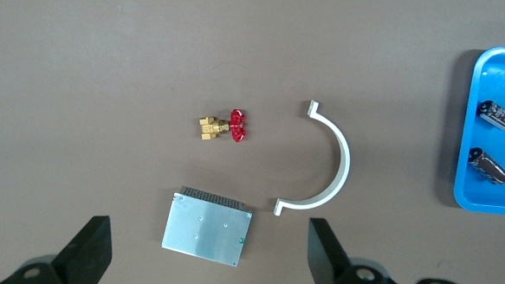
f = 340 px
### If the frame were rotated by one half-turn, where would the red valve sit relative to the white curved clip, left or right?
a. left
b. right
b

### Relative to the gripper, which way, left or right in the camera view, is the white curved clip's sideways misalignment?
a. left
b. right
b

